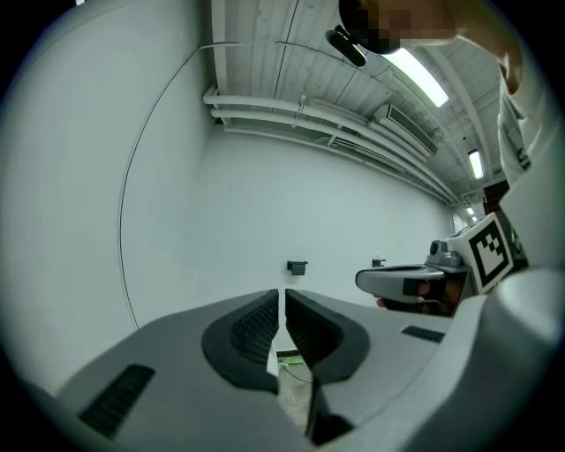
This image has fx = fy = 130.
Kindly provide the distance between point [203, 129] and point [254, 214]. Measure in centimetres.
The real-world distance between point [203, 129] and point [254, 214] is approximately 112 cm.
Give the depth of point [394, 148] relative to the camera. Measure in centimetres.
In camera coordinates, point [394, 148] has a depth of 131 cm.
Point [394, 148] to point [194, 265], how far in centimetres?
Measured point to point, point [394, 148] and point [194, 265] are 272 cm apart.
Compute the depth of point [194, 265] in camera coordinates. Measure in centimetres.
The distance from the camera to point [194, 265] comes out to 111 cm.
